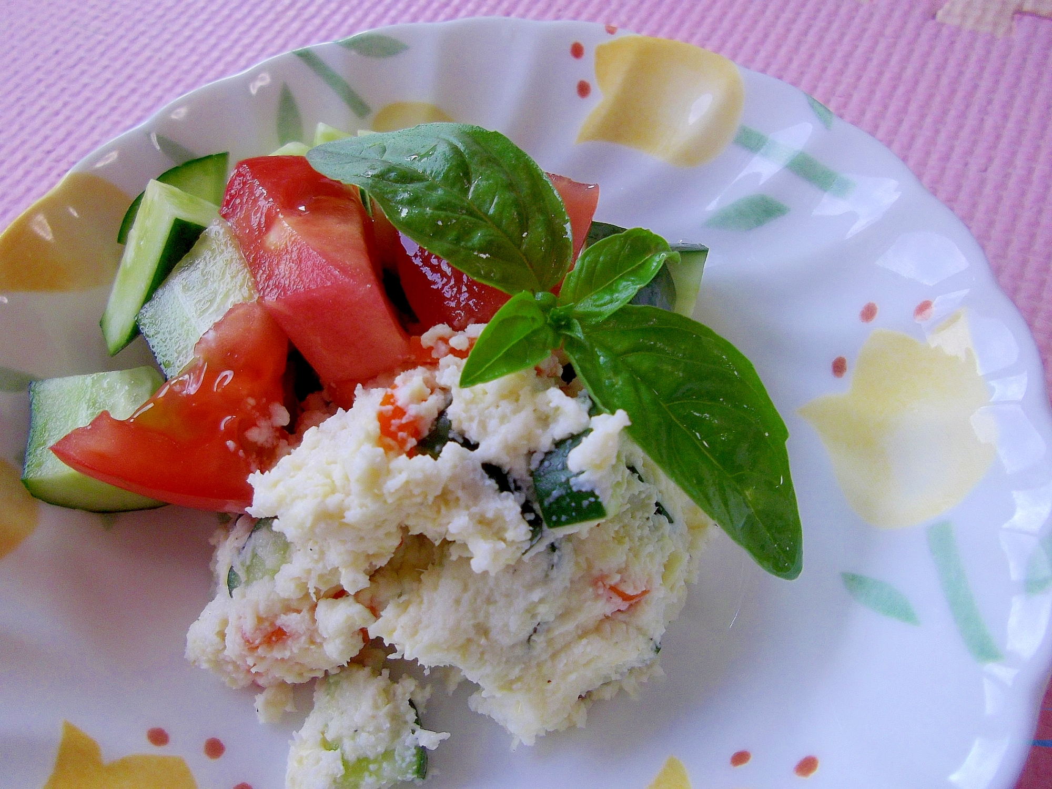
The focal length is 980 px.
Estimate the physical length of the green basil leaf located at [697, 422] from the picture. around 5.6 centimeters
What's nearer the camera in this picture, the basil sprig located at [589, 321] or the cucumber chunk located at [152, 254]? The basil sprig is nearer the lens.
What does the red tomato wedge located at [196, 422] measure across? I'd estimate 2.8 centimeters.
